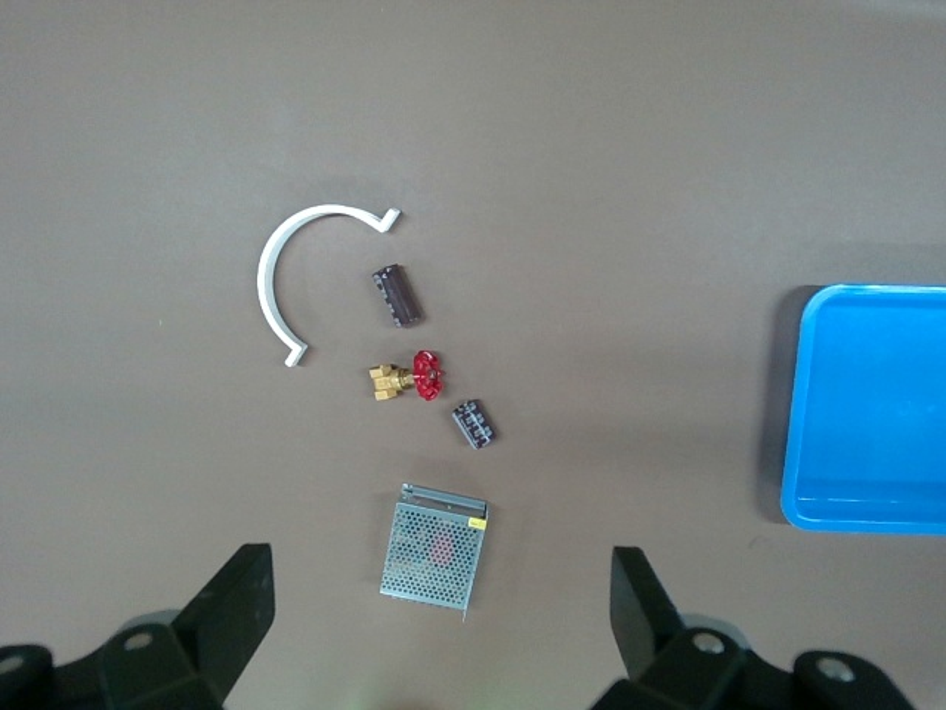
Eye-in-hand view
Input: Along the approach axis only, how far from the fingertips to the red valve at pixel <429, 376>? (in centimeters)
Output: The remaining forward travel before the fingers are even with the red valve at pixel <429, 376> is 42.1 centimeters.
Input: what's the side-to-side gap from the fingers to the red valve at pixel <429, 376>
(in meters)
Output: The sideways correction needed to align the end effector with the red valve at pixel <429, 376> is 0.040 meters left.
